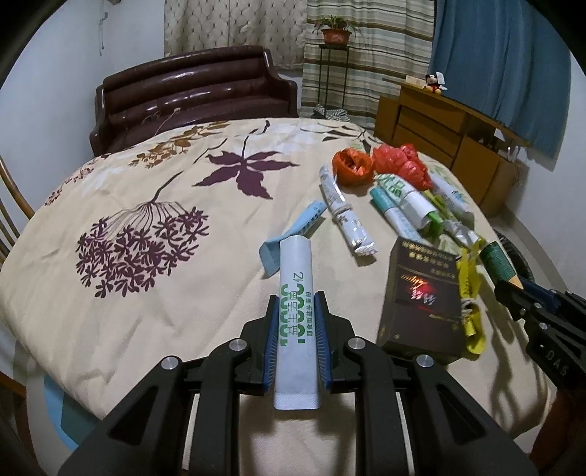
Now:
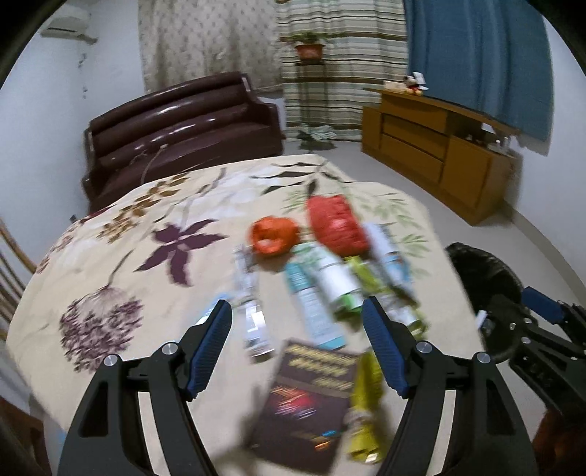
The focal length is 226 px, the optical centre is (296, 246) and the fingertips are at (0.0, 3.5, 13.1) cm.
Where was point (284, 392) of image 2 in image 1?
[411, 279]
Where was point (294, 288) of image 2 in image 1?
[384, 206]
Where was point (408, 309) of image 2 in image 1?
[472, 232]
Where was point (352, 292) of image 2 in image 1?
[435, 212]
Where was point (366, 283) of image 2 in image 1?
[440, 210]
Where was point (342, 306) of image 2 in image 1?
[429, 221]
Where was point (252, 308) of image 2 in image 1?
[353, 215]
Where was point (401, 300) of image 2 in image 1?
[465, 227]
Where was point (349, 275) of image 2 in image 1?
[428, 201]
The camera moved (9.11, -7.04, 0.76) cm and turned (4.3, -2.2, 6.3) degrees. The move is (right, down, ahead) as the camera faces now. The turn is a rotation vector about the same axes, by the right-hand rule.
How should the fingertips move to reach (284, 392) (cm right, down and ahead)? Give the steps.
Match in image 1: (411, 279)
Lens distortion: too large to triangulate
Estimated depth ≈ 12.2 cm
Right of the camera ≈ -0.8 cm
Down from the camera ≈ 9.4 cm
From the fingertips = (right, down, depth) - fingertips = (-0.8, 9.4, 12.2) - (0.0, 3.5, 13.1) = (-0.8, 5.9, -0.9) cm
Is that point where the fingertips would close? no
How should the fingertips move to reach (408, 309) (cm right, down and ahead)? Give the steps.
Match in image 1: (472, 232)
Lens distortion: too large to triangulate
Estimated depth ≈ 15.9 cm
Right of the camera ≈ 9.0 cm
Down from the camera ≈ 5.0 cm
From the fingertips = (right, down, depth) - fingertips = (9.0, 5.0, 15.9) - (0.0, 3.5, 13.1) = (9.0, 1.5, 2.8) cm
Is that point where the fingertips would close? no
